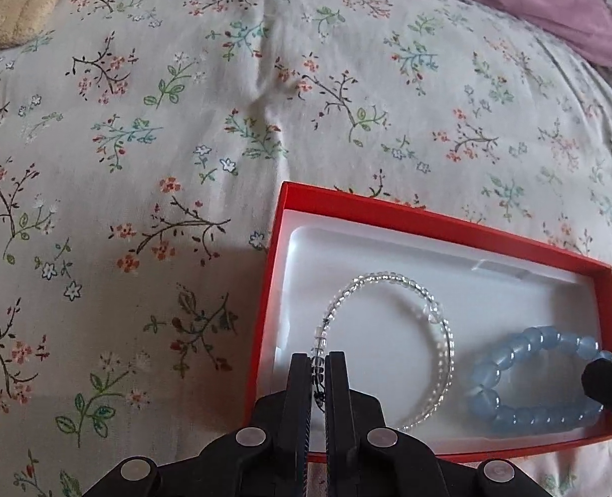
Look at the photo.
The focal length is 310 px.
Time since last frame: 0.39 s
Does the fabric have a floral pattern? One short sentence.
Yes, the fabric has a floral pattern.

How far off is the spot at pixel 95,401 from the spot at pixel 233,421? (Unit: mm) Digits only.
60

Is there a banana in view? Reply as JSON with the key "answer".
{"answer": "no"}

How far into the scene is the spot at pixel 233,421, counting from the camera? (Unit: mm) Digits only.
139

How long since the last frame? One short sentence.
It has been 0.39 s since the last frame.

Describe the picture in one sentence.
A black gripper reaches into an open red box with a white interior holding a clear beaded bracelet and a light blue beaded bracelet, on a pale floral fabric.

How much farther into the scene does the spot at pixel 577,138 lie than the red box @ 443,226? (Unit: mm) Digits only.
134

